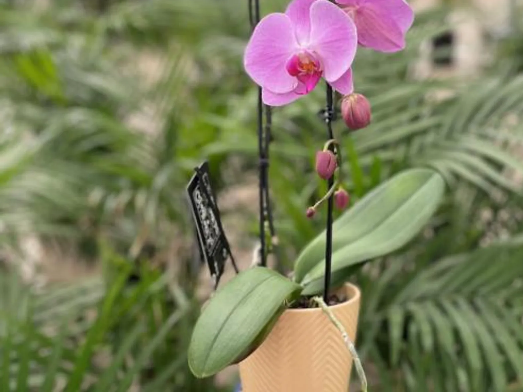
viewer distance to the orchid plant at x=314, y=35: 832mm
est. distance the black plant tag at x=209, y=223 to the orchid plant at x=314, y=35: 166mm
